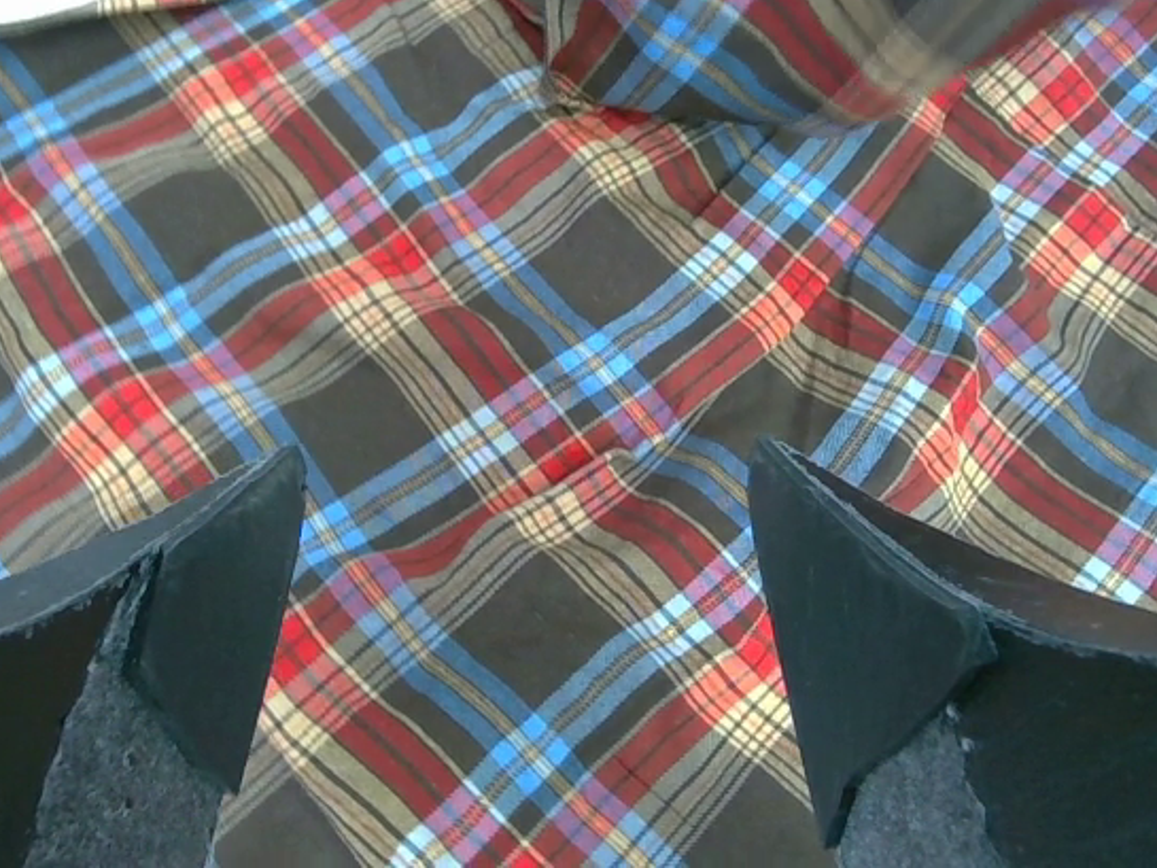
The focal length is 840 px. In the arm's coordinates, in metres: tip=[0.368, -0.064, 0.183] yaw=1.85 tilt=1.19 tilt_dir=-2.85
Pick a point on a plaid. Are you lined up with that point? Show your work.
Plaid: pixel (230, 211)
Spot straight below the gripper: (535, 546)
Gap right in the image ≈ -0.126 m
Gap up in the image ≈ 0.138 m
Image right, in the arm's axes = (cos(yaw), sin(yaw)) = (cos(1.85), sin(1.85)) = (-0.276, 0.961)
Image up, in the arm's axes = (-sin(yaw), cos(yaw)) = (-0.961, -0.276)
Move = gap right × image right + gap up × image up = -0.126 × (-0.276, 0.961) + 0.138 × (-0.961, -0.276) = (-0.098, -0.159) m
Target = tip + move = (0.368, -0.064) + (-0.098, -0.159) = (0.270, -0.223) m
Length of the move = √((-0.098)² + (-0.159)²) = 0.187 m
Lined up (within 0.02 m)? 0.187 ≥ 0.02, so no
